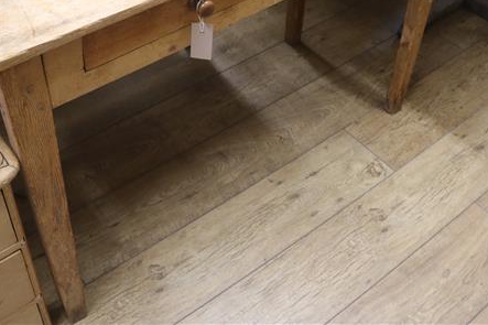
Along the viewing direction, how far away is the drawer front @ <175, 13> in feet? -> 5.7 ft
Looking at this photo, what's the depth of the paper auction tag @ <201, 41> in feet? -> 5.9 ft
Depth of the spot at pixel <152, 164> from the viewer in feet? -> 7.9 ft
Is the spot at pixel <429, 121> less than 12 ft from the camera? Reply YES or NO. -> YES
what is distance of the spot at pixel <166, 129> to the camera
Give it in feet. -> 8.2 ft
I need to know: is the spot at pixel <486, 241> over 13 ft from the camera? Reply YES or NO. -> NO
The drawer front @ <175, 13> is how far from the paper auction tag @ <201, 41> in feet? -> 0.3 ft
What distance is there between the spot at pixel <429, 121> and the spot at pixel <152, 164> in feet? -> 2.3 ft
